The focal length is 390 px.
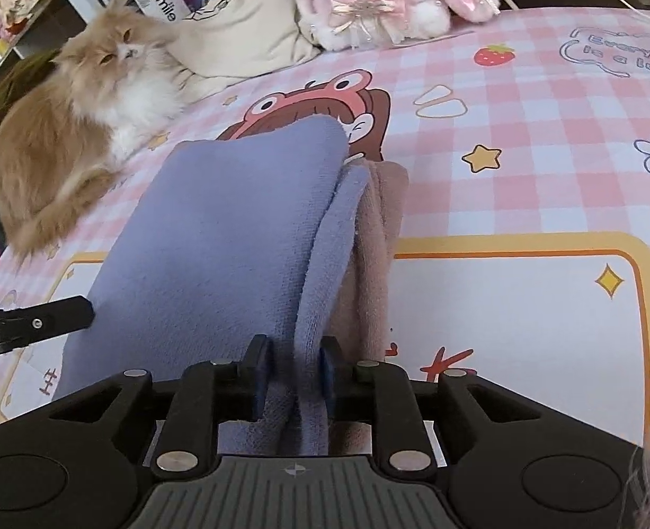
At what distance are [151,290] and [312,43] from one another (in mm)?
371

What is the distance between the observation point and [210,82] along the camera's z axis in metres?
0.48

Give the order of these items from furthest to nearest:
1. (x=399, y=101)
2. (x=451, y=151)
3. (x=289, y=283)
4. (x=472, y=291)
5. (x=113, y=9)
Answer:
(x=113, y=9), (x=399, y=101), (x=451, y=151), (x=472, y=291), (x=289, y=283)

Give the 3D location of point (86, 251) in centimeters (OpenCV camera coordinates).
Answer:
(-26.1, -1.3, 37.7)

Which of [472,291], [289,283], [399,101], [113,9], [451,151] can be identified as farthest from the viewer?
[113,9]

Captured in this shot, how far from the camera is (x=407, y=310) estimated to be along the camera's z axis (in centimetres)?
19.1

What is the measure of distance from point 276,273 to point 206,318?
1.40 inches

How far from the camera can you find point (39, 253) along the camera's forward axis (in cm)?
44.3

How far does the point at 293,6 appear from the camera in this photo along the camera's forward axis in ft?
1.32

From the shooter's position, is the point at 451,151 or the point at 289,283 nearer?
the point at 289,283

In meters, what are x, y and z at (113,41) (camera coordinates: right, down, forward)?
(-0.271, -0.291, 0.402)

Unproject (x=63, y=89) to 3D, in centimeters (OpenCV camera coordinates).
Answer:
(-35.5, -24.0, 41.7)

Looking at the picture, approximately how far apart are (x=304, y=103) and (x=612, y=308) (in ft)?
1.03

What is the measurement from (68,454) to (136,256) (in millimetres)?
157

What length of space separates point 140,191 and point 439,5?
37.1cm

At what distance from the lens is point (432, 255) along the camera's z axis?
204mm

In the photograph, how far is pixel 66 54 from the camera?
39.4cm

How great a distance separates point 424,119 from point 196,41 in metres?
0.39

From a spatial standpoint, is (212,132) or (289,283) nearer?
(289,283)

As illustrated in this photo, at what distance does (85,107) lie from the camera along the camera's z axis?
1.394 ft

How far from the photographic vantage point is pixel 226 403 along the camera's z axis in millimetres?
90

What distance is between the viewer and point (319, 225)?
161 mm

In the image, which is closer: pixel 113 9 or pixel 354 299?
pixel 354 299
